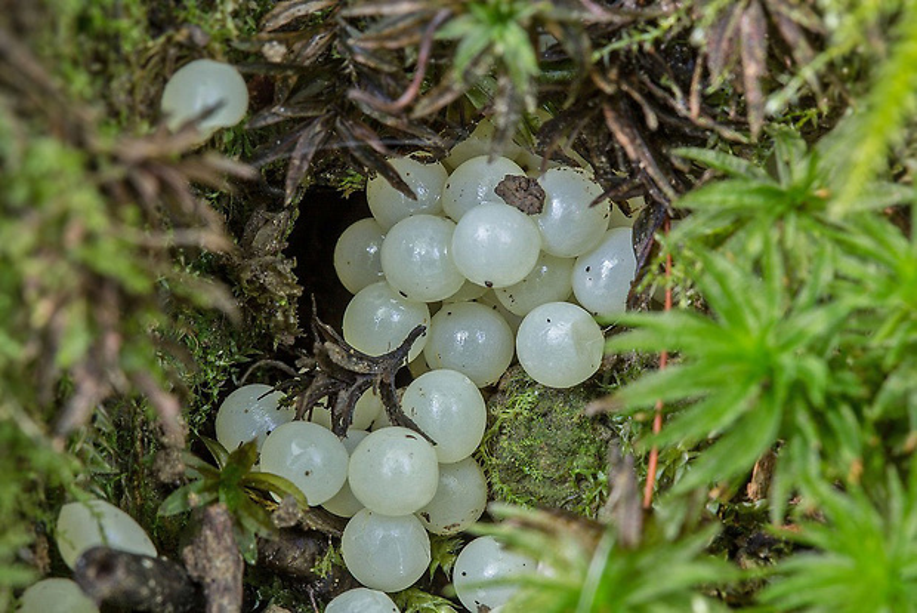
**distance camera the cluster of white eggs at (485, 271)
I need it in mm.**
72

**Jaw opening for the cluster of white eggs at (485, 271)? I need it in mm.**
18

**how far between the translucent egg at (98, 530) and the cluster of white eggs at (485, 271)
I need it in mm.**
25

